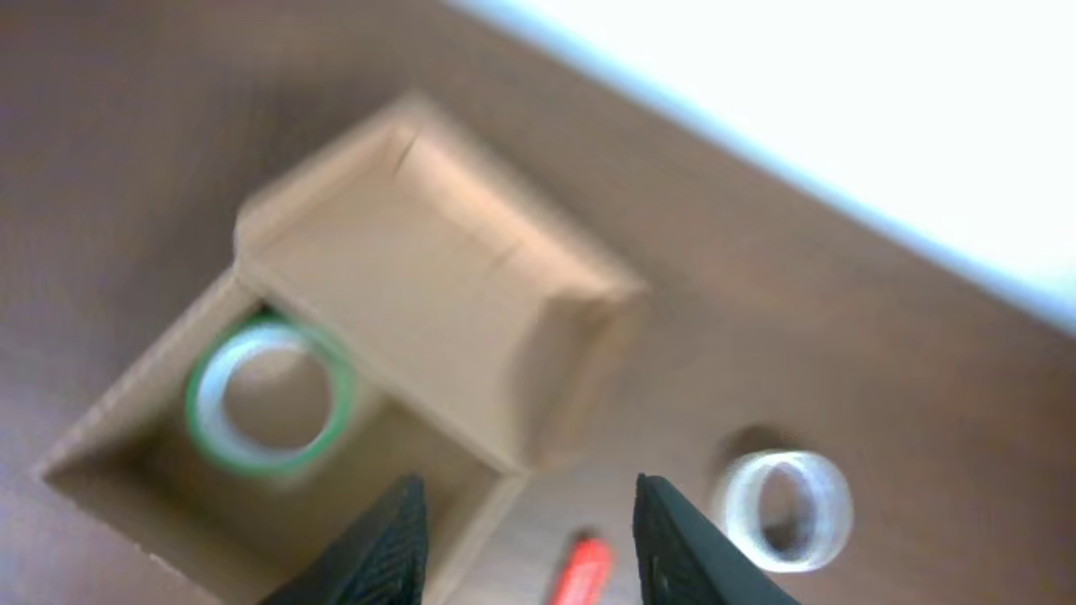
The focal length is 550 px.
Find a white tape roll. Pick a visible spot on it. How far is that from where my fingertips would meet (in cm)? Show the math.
Where the fingertips would meet: pixel (532, 501), depth ≈ 9.5 cm
White tape roll: pixel (824, 530), depth ≈ 46.8 cm
Ahead = object depth − fingertip depth = 46.8 − 9.5 = 37.3 cm
Right of the fingertips ≈ 25.2 cm
Down from the fingertips ≈ 16.4 cm
Total distance = √(ahead² + right² + down²) = √(37.3² + 25.2² + 16.4²) = 47.9 cm
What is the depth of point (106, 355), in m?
0.360
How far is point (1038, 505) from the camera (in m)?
0.534
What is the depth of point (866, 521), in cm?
48.1
